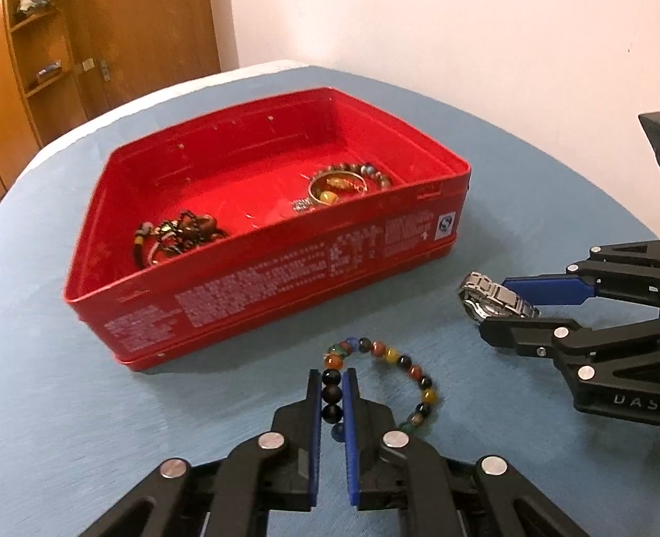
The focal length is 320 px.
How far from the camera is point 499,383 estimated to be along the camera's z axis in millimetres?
149

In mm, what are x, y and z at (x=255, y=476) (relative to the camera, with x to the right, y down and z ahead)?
(-17, 47, 60)

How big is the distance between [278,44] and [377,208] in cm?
136.0

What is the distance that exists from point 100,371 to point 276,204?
0.193 metres

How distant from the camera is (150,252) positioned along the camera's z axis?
0.237 metres

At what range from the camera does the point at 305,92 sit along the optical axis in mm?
313

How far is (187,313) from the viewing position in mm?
152

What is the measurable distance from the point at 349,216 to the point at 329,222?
1.1 cm

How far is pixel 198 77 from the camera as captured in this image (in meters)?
2.005

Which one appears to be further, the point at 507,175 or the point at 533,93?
the point at 533,93

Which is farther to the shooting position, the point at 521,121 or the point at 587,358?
the point at 521,121

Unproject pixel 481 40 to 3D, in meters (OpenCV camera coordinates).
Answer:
(0.278, -0.434, 0.433)

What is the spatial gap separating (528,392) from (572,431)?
0.126 ft

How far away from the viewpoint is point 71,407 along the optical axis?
0.457ft

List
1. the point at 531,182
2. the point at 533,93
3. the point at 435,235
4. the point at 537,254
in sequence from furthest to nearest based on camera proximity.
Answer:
the point at 533,93, the point at 531,182, the point at 537,254, the point at 435,235

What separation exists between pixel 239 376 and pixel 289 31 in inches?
51.04

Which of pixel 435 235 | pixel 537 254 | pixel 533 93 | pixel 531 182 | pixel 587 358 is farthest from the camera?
pixel 533 93

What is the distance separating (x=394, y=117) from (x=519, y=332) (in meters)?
0.193

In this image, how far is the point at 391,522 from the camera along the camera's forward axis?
0.340 feet

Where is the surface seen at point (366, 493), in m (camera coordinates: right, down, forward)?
(0.008, 0.052, 0.060)

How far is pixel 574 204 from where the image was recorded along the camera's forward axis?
0.281 meters

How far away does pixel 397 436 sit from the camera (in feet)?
0.246

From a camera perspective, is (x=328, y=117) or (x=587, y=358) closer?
(x=587, y=358)
